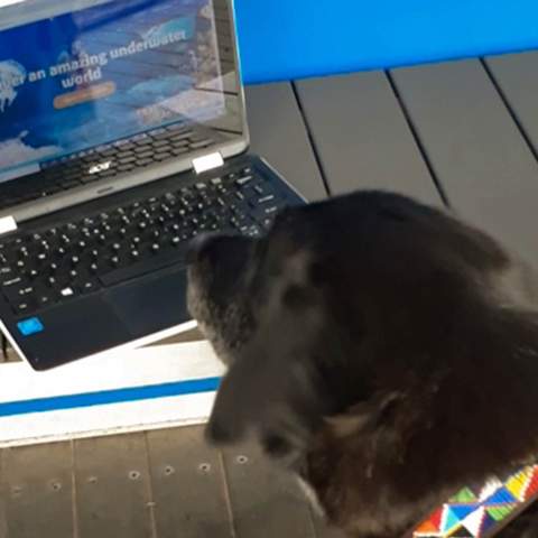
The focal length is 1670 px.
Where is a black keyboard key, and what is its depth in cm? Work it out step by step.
Pixel: (146, 266)
Endpoints: (101, 281), (186, 251)
Span in pixels = √((186 - 101)² + (281 - 251)²) = 90 px
True span ≈ 7.3 cm
Depth = focal length × true span / span in pixels = 1670 × 7.3 / 90 = 135.5 cm
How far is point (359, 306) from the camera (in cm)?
104.3
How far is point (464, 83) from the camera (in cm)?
159.6
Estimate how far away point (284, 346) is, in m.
1.044
